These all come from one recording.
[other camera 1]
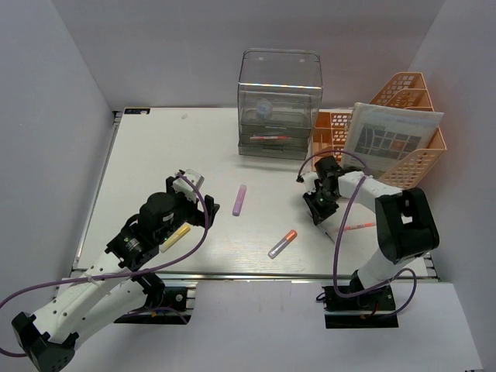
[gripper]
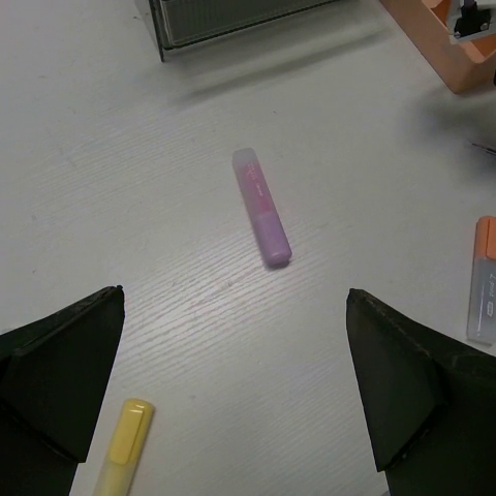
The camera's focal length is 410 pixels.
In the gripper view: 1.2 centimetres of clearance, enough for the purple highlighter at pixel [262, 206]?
No
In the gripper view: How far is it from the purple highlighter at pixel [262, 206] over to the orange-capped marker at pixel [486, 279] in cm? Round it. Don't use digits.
Twenty-one centimetres
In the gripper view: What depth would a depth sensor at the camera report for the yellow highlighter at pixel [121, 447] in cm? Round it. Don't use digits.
Thirty centimetres
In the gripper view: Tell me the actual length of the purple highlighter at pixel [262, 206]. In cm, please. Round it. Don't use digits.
Twelve centimetres
